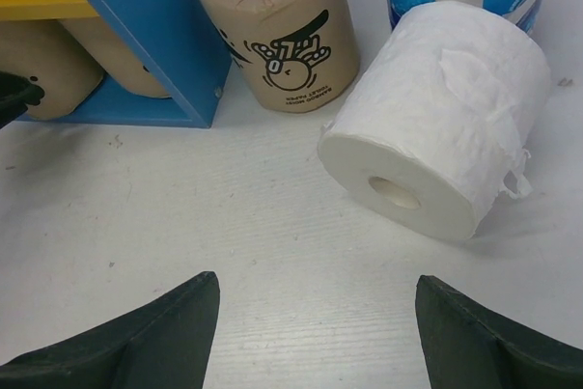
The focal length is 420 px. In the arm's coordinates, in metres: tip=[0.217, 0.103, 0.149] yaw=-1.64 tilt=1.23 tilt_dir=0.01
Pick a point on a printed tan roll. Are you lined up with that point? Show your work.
Printed tan roll: pixel (289, 38)
Spot straight below the gripper: (368, 331)
Gap right in the picture ≈ -0.037 m
Gap up in the picture ≈ 0.190 m
Picture right, in the arm's axes = (cos(yaw), sin(yaw)) = (cos(-1.64), sin(-1.64)) = (-0.069, -0.998)
Picture up, in the arm's axes = (-sin(yaw), cos(yaw)) = (0.998, -0.069)
Move = gap right × picture right + gap up × picture up = -0.037 × (-0.069, -0.998) + 0.190 × (0.998, -0.069) = (0.192, 0.024) m
Target = tip + move = (0.217, 0.103) + (0.192, 0.024) = (0.409, 0.127) m
Length of the move = √(0.192² + 0.024²) = 0.193 m
Lined up (within 0.02 m)? 0.193 ≥ 0.02, so no
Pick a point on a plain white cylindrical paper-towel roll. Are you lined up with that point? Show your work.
Plain white cylindrical paper-towel roll: pixel (422, 142)
Spot straight below the gripper: (368, 331)
Gap right in the picture ≈ 0.044 m
Gap up in the picture ≈ 0.080 m
Picture right, in the arm's axes = (cos(yaw), sin(yaw)) = (cos(-1.64), sin(-1.64)) = (-0.069, -0.998)
Picture up, in the arm's axes = (-sin(yaw), cos(yaw)) = (0.998, -0.069)
Move = gap right × picture right + gap up × picture up = 0.044 × (-0.069, -0.998) + 0.080 × (0.998, -0.069) = (0.077, -0.049) m
Target = tip + move = (0.217, 0.103) + (0.077, -0.049) = (0.294, 0.054) m
Length of the move = √(0.077² + (-0.049)²) = 0.091 m
Lined up (within 0.02 m)? 0.091 ≥ 0.02, so no
